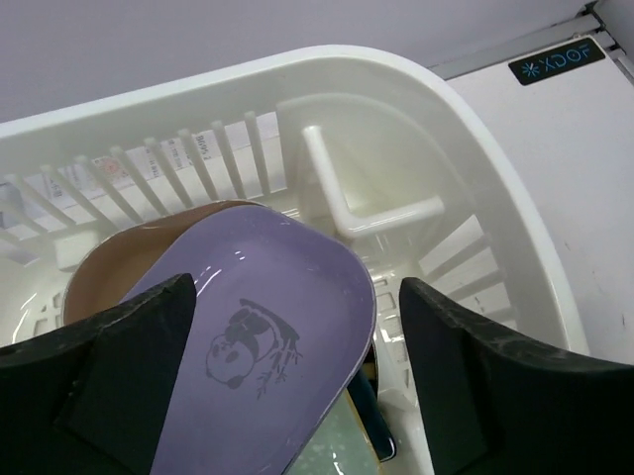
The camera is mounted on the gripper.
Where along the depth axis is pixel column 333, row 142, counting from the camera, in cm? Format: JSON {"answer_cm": 28.9}
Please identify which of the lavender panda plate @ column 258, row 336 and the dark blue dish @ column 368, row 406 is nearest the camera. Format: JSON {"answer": "lavender panda plate"}
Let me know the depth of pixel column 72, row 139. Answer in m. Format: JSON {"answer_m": 0.228}
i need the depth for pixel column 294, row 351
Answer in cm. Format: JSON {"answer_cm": 20.0}
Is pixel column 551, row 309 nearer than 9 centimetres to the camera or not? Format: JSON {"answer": false}
